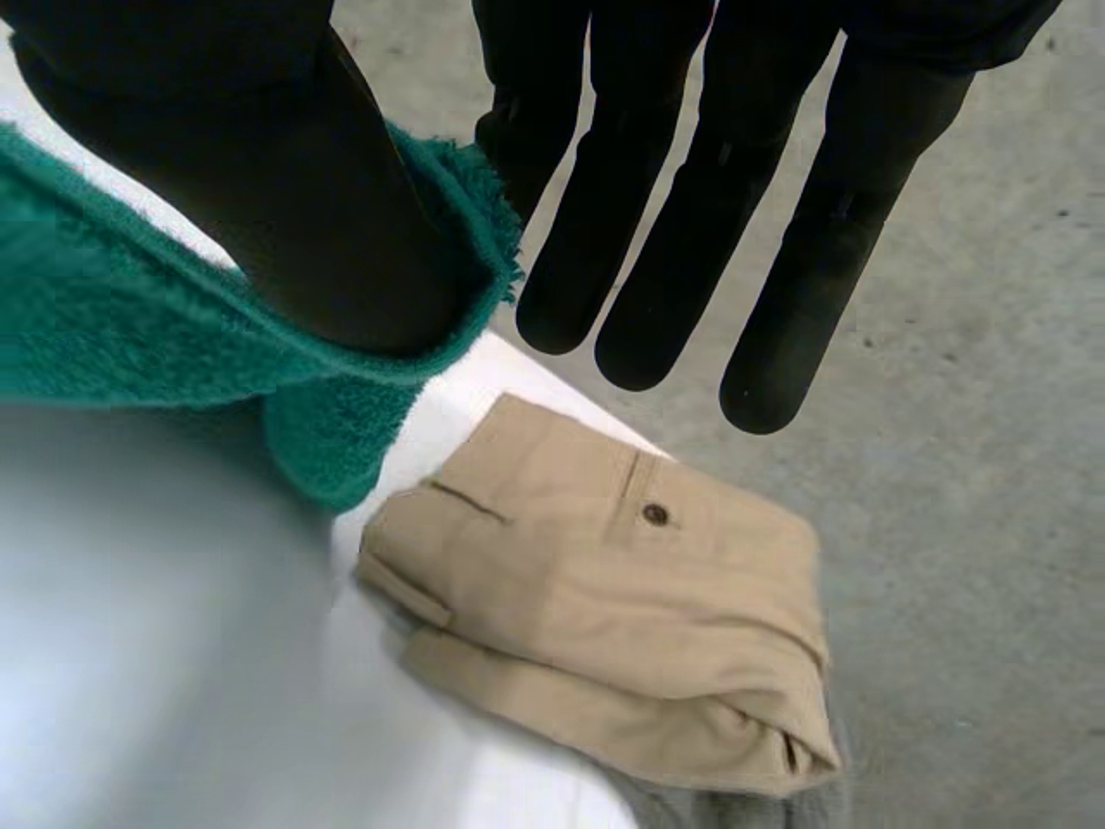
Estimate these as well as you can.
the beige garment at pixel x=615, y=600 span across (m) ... 0.217
